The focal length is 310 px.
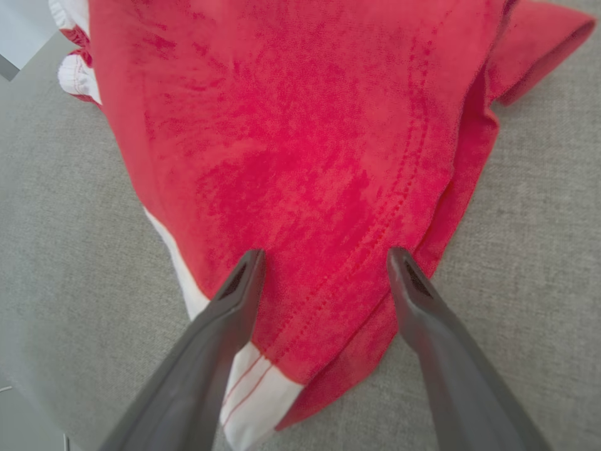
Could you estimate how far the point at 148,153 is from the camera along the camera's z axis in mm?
132

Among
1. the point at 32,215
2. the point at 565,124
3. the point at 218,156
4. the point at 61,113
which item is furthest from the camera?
the point at 61,113

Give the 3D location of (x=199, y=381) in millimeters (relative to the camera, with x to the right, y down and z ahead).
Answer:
(-22, 34, 66)

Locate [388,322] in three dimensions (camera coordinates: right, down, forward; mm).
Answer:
(29, 33, 97)

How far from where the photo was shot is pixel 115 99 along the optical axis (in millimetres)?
145

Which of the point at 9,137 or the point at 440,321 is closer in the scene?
the point at 440,321

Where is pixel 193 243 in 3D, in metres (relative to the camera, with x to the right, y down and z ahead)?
(-0.040, 0.007, 0.119)

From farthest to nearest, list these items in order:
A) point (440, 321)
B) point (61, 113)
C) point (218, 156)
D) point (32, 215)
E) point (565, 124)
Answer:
point (61, 113)
point (32, 215)
point (218, 156)
point (565, 124)
point (440, 321)

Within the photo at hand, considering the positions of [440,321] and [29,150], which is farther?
[29,150]

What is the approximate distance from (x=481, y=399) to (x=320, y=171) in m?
0.09

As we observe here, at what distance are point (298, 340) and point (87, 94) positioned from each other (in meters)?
0.22

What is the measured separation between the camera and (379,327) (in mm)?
98

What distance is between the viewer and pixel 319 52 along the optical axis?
12.1 cm

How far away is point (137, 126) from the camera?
0.14 meters

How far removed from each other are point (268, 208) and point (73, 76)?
0.18m

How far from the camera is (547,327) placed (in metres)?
0.08

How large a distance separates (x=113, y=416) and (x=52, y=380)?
0.06 metres

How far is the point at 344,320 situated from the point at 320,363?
0.02 meters

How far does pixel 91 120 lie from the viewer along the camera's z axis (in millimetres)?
232

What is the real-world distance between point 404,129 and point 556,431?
0.334 ft

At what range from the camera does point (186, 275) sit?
0.12 meters

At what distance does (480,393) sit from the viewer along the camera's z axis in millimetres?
55
